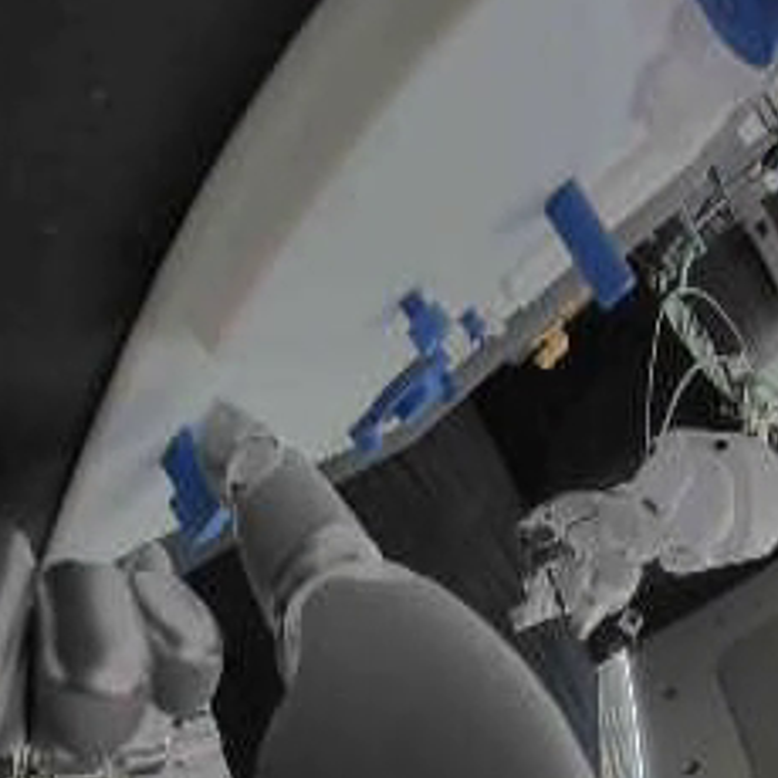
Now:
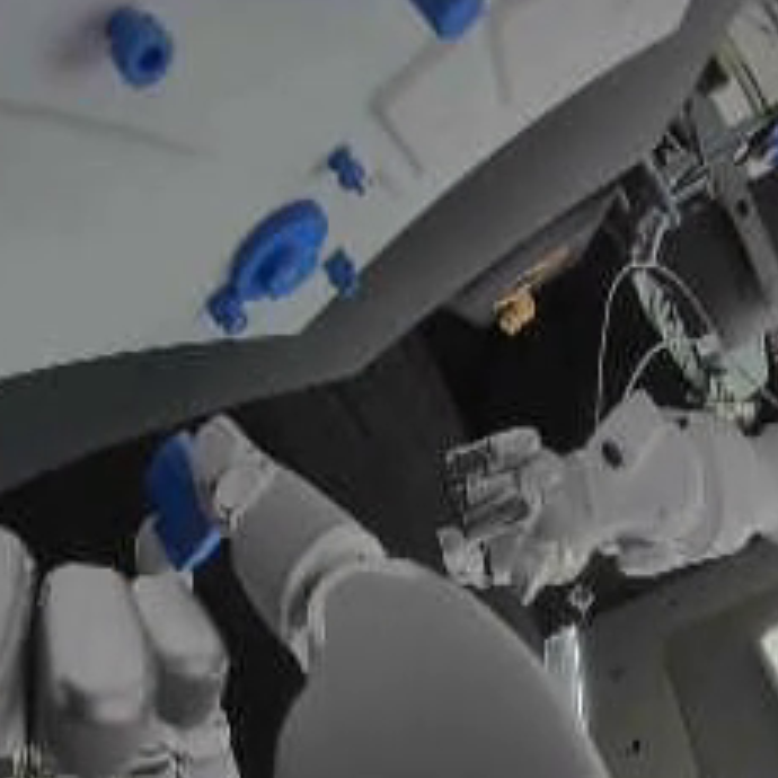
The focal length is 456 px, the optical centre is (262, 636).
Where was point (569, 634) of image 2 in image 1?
[620, 658]
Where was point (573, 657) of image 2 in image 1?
[622, 680]
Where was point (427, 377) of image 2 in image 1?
[475, 428]
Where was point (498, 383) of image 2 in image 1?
[537, 418]
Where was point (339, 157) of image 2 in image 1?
[470, 318]
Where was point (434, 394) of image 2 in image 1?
[477, 436]
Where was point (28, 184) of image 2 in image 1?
[294, 386]
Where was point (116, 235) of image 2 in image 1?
[323, 405]
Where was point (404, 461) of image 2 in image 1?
[454, 508]
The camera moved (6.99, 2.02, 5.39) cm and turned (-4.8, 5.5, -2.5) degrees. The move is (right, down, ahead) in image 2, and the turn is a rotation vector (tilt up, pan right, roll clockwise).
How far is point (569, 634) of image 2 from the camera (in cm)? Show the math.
In image 1: (620, 658)
Lens distortion: too large to triangulate
Depth by eye ≈ 259.7 cm
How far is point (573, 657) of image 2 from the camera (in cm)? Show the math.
In image 1: (622, 680)
Lens distortion: too large to triangulate
Depth by eye ≈ 245.8 cm
